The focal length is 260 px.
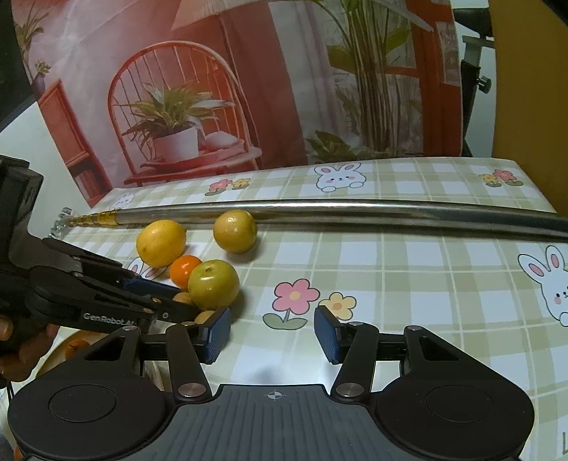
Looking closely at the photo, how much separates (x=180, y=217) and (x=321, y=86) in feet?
1.355

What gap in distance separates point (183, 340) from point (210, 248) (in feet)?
0.811

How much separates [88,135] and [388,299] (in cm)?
92.6

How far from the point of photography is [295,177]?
0.416m

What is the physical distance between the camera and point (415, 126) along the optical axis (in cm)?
53.0

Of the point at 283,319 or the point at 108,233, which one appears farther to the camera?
the point at 108,233

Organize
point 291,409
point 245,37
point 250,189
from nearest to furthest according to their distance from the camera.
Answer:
1. point 291,409
2. point 250,189
3. point 245,37

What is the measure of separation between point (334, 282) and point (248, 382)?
11.5cm

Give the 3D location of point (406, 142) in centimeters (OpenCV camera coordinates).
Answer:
(28.7, -20.9, 56.0)

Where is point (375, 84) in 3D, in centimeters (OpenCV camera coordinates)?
(20.0, -32.0, 49.9)

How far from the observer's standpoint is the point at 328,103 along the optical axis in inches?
21.84

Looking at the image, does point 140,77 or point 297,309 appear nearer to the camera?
point 297,309

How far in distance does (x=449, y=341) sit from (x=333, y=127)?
1.758 ft

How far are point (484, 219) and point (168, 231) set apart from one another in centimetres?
34.9

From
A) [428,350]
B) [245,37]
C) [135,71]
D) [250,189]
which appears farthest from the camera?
[135,71]

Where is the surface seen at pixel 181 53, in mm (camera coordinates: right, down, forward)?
(-236, -426, 502)

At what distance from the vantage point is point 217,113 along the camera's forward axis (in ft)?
1.985

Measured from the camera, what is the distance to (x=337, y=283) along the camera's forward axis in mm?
235

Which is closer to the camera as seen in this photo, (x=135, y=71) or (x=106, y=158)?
(x=135, y=71)

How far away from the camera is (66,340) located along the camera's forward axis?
19.6cm

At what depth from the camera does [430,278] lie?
21.2 cm

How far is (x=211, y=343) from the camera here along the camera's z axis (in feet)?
0.296

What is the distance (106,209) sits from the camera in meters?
0.532
